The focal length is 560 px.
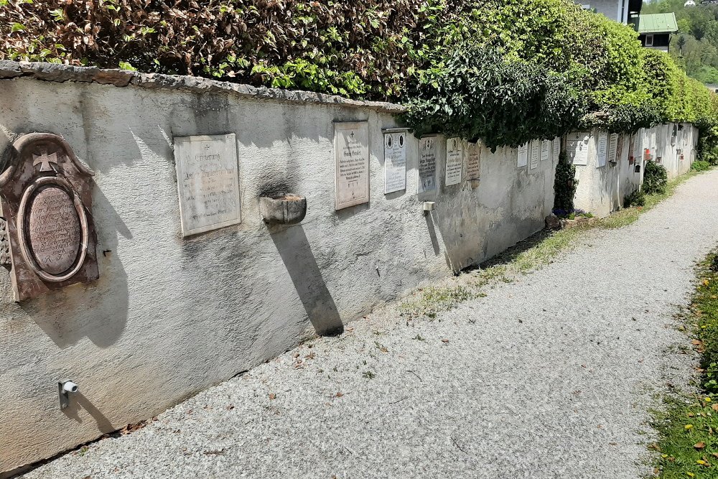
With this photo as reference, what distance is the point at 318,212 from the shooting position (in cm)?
550

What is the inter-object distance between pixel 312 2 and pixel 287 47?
21.7 inches

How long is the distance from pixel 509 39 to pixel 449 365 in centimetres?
558

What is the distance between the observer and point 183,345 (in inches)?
170

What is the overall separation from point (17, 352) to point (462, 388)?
3.35 m

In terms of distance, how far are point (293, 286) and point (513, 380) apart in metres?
2.19

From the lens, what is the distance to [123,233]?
378 centimetres

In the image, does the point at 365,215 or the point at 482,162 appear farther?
the point at 482,162

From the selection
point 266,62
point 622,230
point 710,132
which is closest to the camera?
point 266,62

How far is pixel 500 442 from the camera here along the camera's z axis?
403cm

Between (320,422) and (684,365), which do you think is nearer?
(320,422)

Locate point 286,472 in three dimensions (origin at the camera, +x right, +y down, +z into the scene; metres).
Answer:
(-0.47, 1.52, 3.65)

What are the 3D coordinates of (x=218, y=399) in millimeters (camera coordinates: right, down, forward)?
(-1129, 1288, 4496)

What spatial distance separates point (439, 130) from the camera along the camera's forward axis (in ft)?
23.8

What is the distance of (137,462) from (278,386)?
134 centimetres

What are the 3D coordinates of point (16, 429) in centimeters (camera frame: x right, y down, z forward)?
(-207, 115, 338)

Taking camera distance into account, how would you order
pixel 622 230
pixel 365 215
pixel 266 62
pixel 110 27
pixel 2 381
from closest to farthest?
pixel 2 381
pixel 110 27
pixel 266 62
pixel 365 215
pixel 622 230

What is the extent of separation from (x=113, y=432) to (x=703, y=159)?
3411 cm

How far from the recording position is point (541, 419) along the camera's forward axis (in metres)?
4.35

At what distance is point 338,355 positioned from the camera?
5.39 m

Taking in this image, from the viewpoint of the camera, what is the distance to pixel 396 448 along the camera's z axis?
12.9ft

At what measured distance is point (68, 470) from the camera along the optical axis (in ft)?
11.6

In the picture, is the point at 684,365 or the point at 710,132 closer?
the point at 684,365
